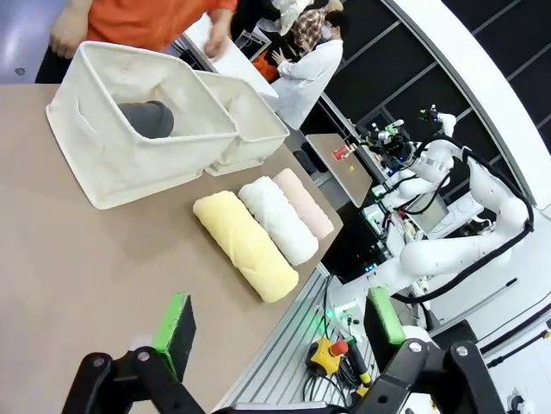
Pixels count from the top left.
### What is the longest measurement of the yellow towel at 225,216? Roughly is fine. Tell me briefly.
Best guess, 21cm.

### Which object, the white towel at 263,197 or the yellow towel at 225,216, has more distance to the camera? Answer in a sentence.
The more distant is the white towel.

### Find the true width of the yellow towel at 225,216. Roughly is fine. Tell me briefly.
About 8cm.

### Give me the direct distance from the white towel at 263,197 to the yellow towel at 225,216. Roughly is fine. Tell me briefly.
About 16cm apart.

